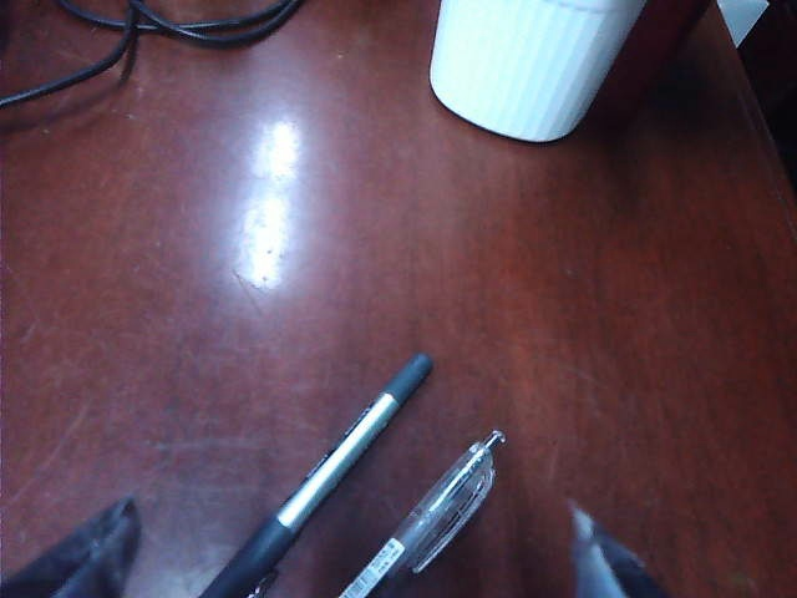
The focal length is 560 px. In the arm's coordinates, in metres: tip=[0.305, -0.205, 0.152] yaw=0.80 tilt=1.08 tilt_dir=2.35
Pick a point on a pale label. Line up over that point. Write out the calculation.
Pale label: pixel (375, 568)
Going straight down, the gripper lands at: (361, 595)
Error right in the picture ≈ 0.004 m
Error up in the picture ≈ 0.008 m
Picture right, in the arm's axes = (cos(yaw), sin(yaw)) = (cos(0.80), sin(0.80)) = (0.697, 0.717)
Picture up, in the arm's axes = (-sin(yaw), cos(yaw)) = (-0.717, 0.697)
Move = error right × picture right + error up × picture up = 0.004 × (0.697, 0.717) + 0.008 × (-0.717, 0.697) = (-0.003, 0.008) m
New position = tip + move = (0.305, -0.205) + (-0.003, 0.008) = (0.302, -0.197) m
Distance to move = √((-0.003)² + 0.008²) = 0.009 m
Lined up already (within 0.02 m)? 0.009 < 0.02, so yes
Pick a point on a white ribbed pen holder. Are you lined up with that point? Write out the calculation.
White ribbed pen holder: pixel (531, 69)
Going straight down, the gripper lands at: (361, 595)
Error right in the picture ≈ 0.064 m
Error up in the picture ≈ 0.210 m
Picture right, in the arm's axes = (cos(yaw), sin(yaw)) = (cos(0.80), sin(0.80)) = (0.697, 0.717)
Picture up, in the arm's axes = (-sin(yaw), cos(yaw)) = (-0.717, 0.697)
Move = error right × picture right + error up × picture up = 0.064 × (0.697, 0.717) + 0.210 × (-0.717, 0.697) = (-0.106, 0.192) m
New position = tip + move = (0.305, -0.205) + (-0.106, 0.192) = (0.199, -0.013) m
Distance to move = √((-0.106)² + 0.192²) = 0.219 m
Lined up (within 0.02 m)? 0.219 ≥ 0.02, so no
